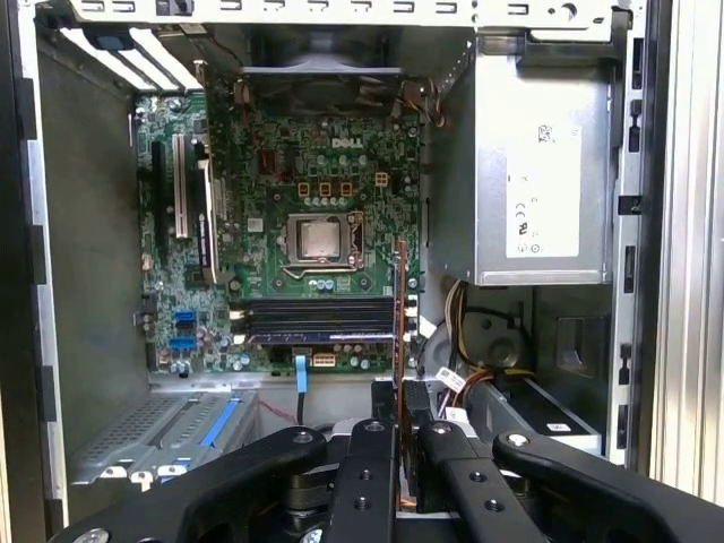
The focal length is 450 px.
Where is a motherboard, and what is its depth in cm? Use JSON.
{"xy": [275, 217], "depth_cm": 39.2}
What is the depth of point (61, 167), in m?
0.29
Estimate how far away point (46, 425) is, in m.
0.25
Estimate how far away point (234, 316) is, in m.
0.38
